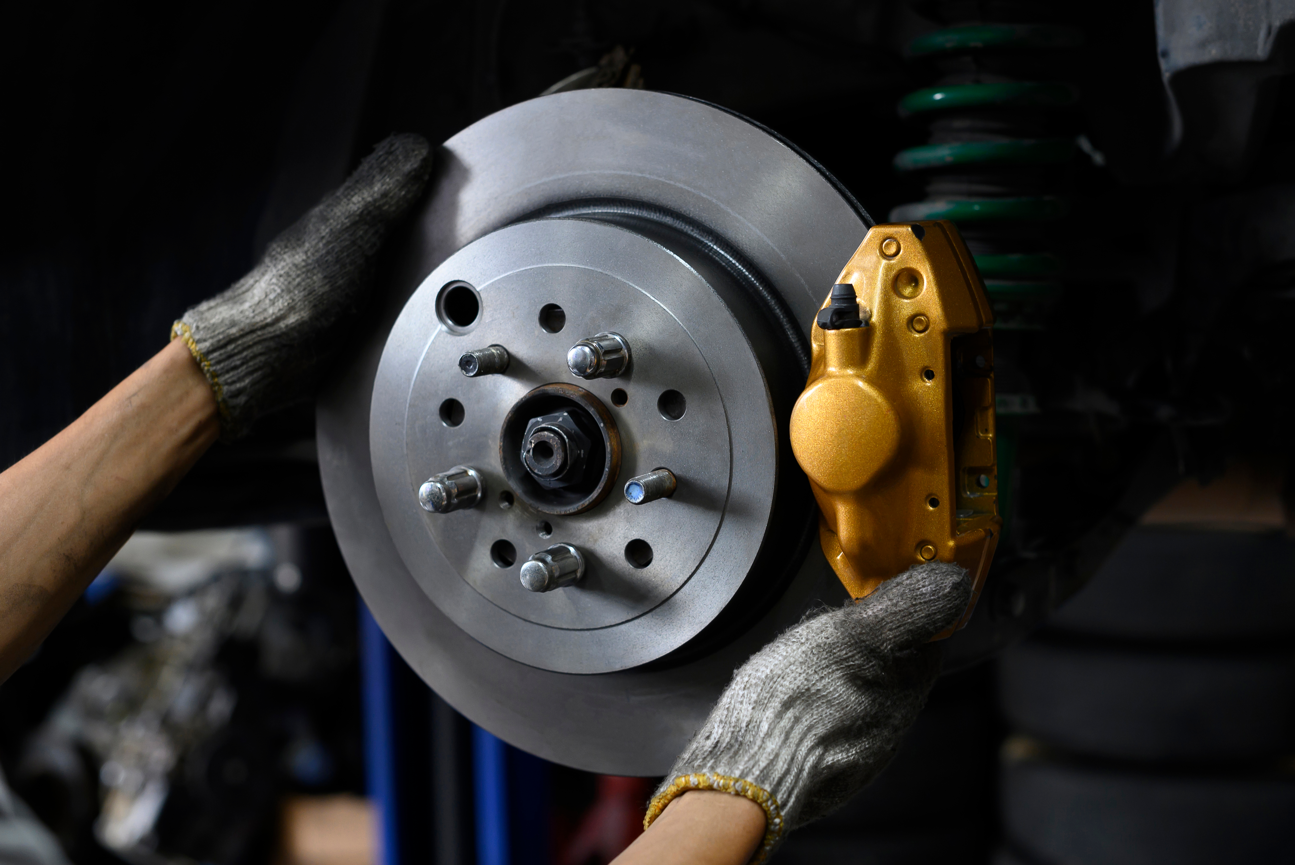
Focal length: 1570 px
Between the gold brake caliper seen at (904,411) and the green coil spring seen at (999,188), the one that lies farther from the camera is the green coil spring.
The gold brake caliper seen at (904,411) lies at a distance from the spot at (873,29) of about 28.5 centimetres.
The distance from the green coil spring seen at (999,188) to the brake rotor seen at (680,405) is 21.2 centimetres.
